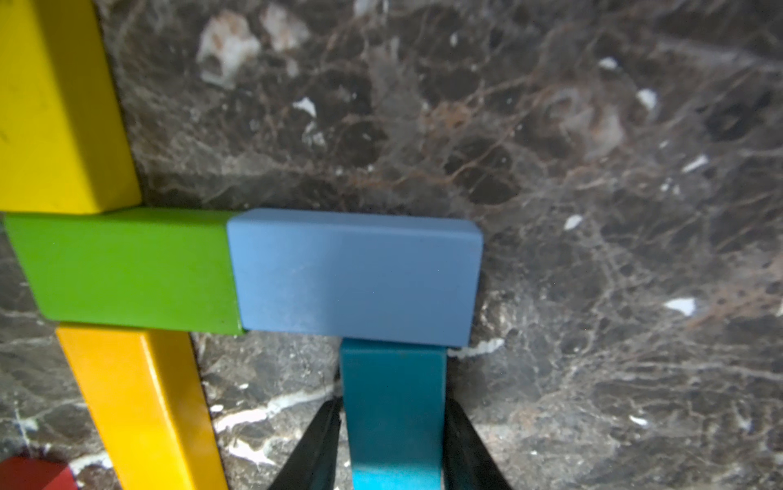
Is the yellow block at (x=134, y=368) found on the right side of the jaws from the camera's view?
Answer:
No
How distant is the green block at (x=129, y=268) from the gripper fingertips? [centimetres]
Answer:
9
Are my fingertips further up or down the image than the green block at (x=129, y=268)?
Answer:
Down
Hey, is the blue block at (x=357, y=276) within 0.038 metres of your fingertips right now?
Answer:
No
